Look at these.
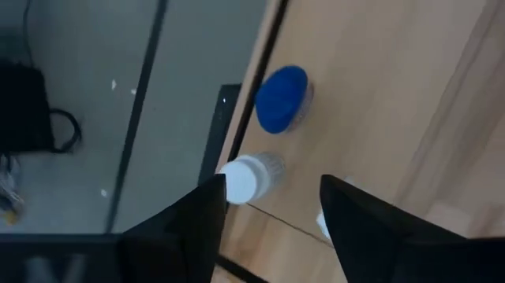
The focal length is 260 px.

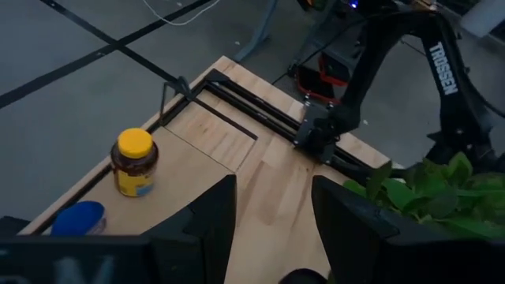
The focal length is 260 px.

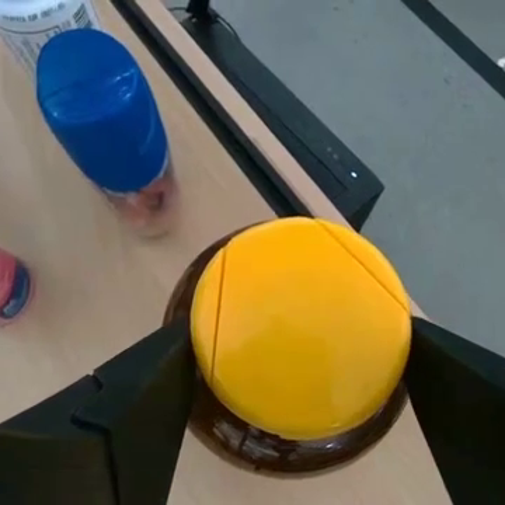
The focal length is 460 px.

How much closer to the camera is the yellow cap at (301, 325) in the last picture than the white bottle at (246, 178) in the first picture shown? 0.155 m
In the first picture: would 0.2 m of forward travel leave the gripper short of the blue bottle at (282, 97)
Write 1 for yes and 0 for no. 0
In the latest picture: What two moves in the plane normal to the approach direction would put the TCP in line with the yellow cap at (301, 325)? 0.002 m to the left, then 0.010 m up
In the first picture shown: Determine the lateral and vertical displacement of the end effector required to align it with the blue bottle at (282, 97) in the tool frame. 0.015 m to the right, then 0.015 m up
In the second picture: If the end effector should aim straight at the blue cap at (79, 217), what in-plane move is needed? 0.245 m to the left, then 0.152 m down
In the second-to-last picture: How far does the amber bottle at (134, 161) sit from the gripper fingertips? 0.337 m
